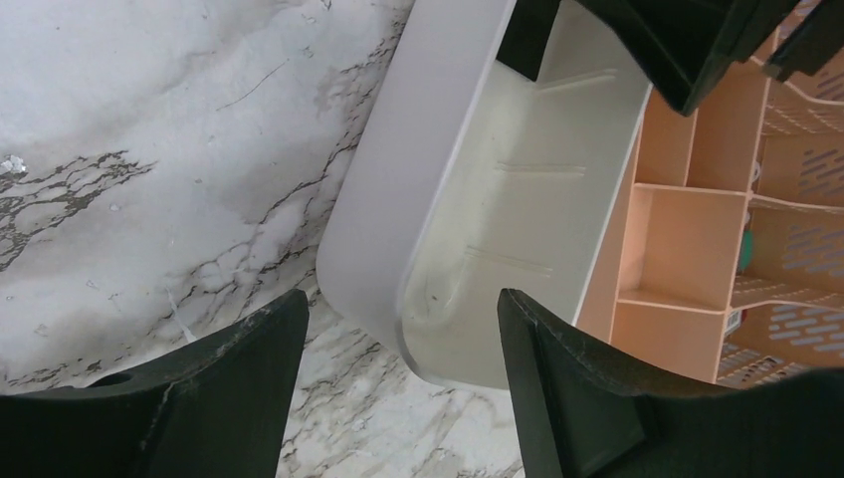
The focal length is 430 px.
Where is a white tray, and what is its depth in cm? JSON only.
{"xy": [470, 216], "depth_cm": 25.7}
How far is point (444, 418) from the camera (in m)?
0.27
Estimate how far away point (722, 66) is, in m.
0.15
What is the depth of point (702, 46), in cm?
15.6
